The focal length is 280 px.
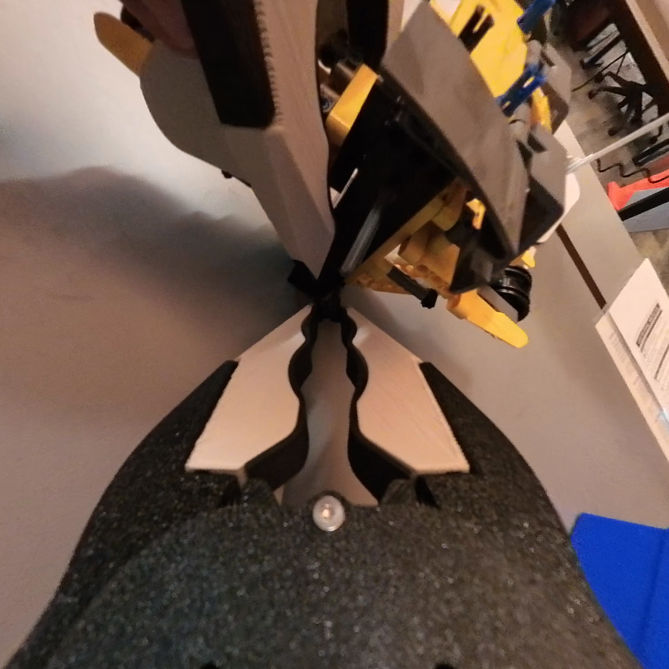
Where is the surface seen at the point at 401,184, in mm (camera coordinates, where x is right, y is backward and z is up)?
(21, -85, 46)

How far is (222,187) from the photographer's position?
164mm

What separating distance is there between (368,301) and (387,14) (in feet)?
0.422

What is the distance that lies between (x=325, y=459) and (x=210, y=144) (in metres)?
0.150

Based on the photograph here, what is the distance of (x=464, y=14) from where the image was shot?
8.0 centimetres

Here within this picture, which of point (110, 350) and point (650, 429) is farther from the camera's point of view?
point (650, 429)

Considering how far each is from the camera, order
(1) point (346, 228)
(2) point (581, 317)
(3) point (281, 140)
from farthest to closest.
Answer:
(2) point (581, 317) > (1) point (346, 228) > (3) point (281, 140)

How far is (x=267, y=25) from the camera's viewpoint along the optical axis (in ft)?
0.172

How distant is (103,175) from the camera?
5.47 inches

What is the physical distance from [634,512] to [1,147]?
1.705 ft

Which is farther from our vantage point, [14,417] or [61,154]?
[61,154]

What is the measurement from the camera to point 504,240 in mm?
68

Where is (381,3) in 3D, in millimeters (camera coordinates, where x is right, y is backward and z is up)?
(16, -93, 110)

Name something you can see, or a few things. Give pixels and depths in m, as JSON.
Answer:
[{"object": "printed sheet", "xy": [644, 344], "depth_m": 0.346}, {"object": "small black pin", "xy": [318, 289], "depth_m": 0.157}]

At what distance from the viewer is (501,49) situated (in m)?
0.078

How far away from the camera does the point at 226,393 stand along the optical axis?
0.271 ft

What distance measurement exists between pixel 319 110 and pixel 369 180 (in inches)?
0.95

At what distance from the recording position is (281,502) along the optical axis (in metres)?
0.142
